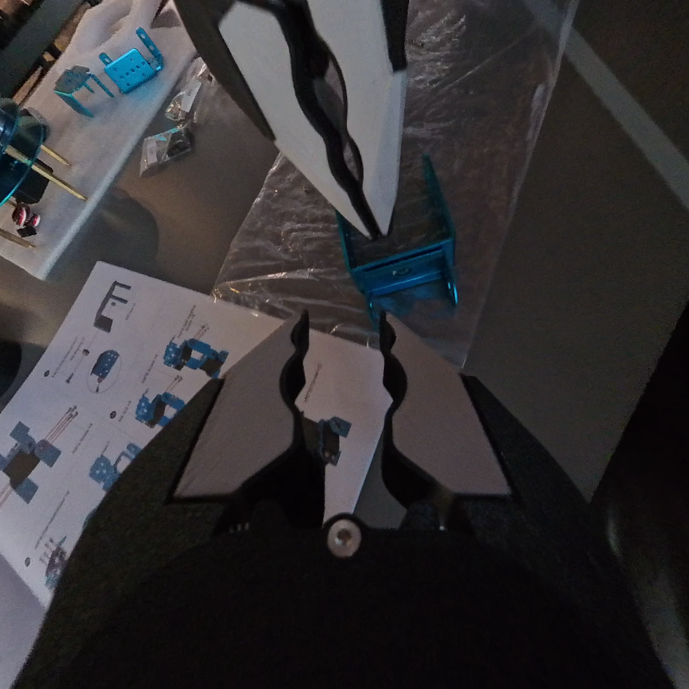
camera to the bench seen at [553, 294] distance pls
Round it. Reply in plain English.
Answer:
The distance between the lens and the bench seen at [553, 294] is 6 in.
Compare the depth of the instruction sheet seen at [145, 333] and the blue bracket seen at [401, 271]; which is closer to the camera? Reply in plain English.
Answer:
Of the instruction sheet seen at [145, 333] and the blue bracket seen at [401, 271], the one in front from the camera's view is the blue bracket.
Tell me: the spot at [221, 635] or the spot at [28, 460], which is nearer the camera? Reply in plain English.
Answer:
Of the two, the spot at [221, 635] and the spot at [28, 460], the one nearest the camera is the spot at [221, 635].
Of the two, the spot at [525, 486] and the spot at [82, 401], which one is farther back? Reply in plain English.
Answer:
Between the spot at [525, 486] and the spot at [82, 401], the more distant from the lens is the spot at [82, 401].
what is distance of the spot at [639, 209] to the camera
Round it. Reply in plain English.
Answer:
The depth of the spot at [639, 209] is 6 in.
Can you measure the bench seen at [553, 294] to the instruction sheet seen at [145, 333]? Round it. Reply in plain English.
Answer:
The straight-line distance between the bench seen at [553, 294] and the instruction sheet seen at [145, 333] is 10 in.
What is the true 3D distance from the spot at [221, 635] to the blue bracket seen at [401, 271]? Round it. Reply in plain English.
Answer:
The vector from the spot at [221, 635] to the blue bracket seen at [401, 271] has a length of 6 in.
